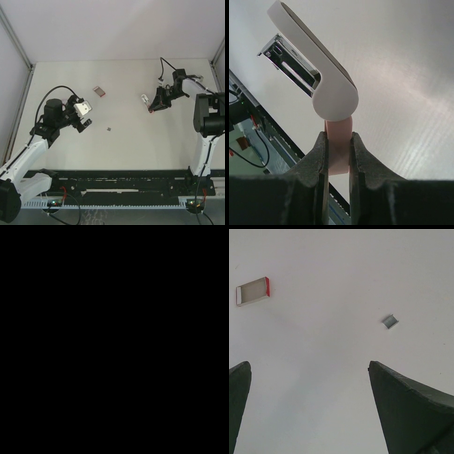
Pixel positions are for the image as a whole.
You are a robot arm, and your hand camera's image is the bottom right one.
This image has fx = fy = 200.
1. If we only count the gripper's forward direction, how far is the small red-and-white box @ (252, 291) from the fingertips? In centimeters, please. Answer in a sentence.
Depth-wise, along the approach, the small red-and-white box @ (252, 291) lies in front of the fingers by 23 cm.
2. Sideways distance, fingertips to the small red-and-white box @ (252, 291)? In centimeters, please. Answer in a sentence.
The left-right offset of the small red-and-white box @ (252, 291) with respect to the end effector is 11 cm left.
